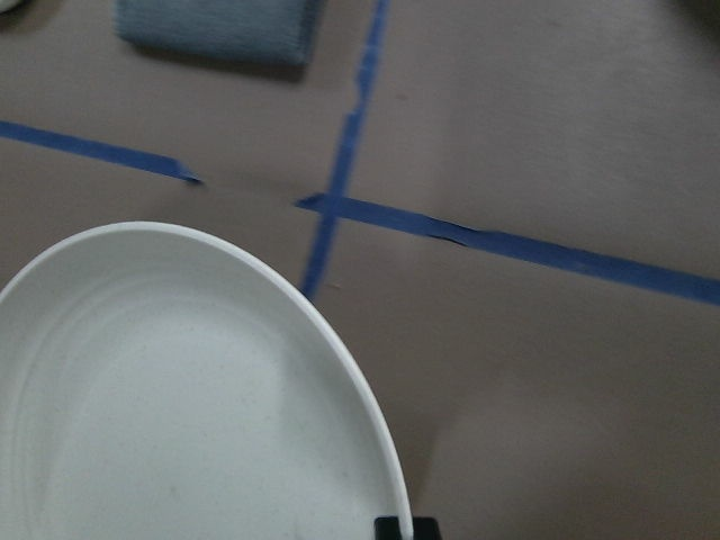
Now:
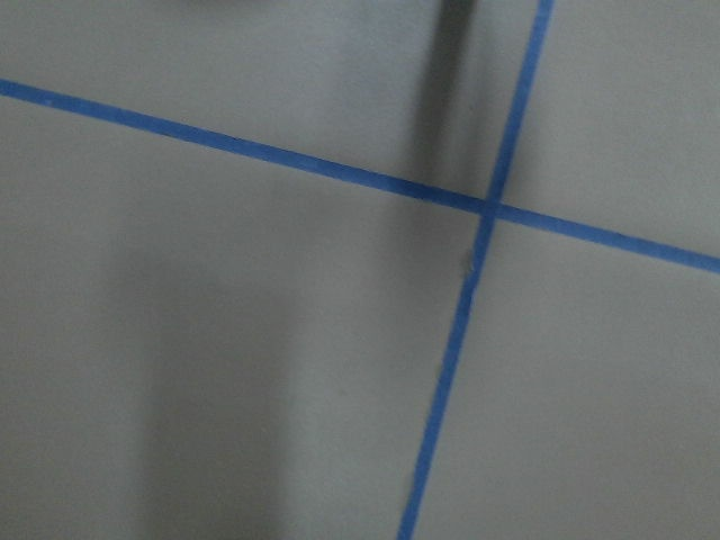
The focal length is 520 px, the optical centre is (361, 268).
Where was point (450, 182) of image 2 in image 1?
out of view
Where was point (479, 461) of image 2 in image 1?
out of view
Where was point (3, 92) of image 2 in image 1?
[522, 255]
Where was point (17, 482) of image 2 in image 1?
out of view
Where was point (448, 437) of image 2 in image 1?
out of view
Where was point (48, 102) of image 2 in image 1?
[591, 270]
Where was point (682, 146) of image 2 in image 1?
out of view
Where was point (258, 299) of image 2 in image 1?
out of view
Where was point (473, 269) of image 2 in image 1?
out of view
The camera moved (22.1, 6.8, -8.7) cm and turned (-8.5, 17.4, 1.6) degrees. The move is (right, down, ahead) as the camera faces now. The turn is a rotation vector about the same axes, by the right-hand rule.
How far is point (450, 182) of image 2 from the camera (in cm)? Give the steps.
Match in image 1: out of view, so can't triangulate
Depth by eye ≈ 33.2 cm
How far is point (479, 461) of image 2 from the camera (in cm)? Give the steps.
Match in image 1: out of view, so can't triangulate
Depth by eye ≈ 34.0 cm
